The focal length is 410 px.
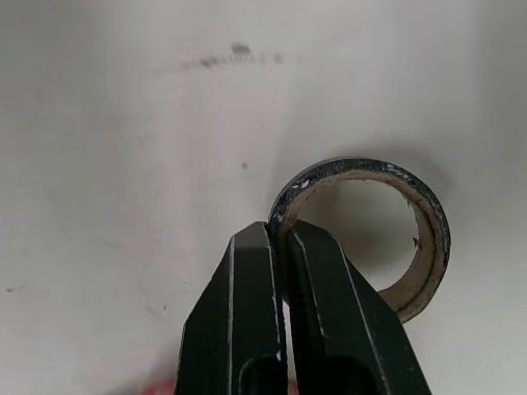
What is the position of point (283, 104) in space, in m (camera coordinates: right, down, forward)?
(0.005, -0.023, 0.102)

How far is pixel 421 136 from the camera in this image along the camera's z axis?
10.7cm

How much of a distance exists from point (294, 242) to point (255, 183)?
0.026 meters

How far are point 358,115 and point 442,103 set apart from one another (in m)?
0.022

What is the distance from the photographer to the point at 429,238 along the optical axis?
10.0cm

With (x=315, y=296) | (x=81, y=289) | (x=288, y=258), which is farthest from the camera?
(x=81, y=289)

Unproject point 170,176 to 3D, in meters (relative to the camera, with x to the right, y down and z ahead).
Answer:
(-0.024, -0.005, 0.104)

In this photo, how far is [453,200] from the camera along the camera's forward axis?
0.110 m

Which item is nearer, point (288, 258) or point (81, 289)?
point (288, 258)

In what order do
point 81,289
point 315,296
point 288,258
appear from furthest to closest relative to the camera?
point 81,289, point 288,258, point 315,296

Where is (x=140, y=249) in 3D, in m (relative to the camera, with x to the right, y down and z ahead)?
(-0.034, 0.014, 0.108)

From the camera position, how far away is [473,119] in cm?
10.8

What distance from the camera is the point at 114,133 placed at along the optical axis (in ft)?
0.327

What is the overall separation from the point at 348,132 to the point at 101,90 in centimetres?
6.1

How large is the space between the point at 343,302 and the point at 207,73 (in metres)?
0.063

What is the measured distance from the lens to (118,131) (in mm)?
100

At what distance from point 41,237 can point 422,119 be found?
10.4 centimetres

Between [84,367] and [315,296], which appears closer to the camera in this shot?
[315,296]

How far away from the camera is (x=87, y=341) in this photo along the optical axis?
0.114 m

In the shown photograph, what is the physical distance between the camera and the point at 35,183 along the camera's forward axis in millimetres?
100

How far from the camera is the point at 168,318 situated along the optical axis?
11.4 cm

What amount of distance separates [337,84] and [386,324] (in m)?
0.061

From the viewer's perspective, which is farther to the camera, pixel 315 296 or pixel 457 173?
pixel 457 173
